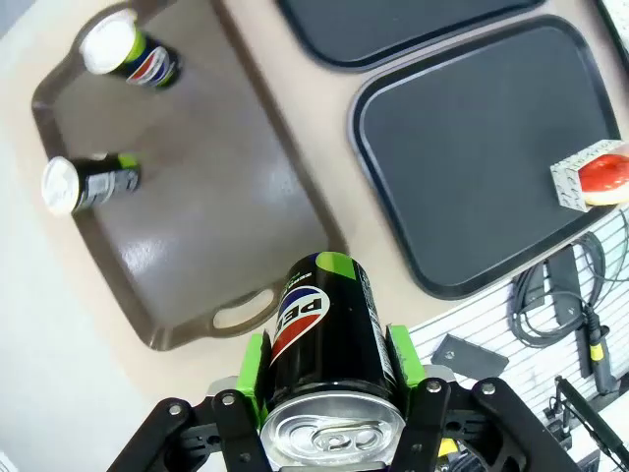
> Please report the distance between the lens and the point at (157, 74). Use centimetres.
29.2cm
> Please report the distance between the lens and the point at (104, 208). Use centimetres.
38.3cm
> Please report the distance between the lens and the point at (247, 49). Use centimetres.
33.2cm
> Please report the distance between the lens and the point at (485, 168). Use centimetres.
36.4cm
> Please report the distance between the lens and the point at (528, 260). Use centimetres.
38.5cm
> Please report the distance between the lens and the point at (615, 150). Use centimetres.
31.1cm
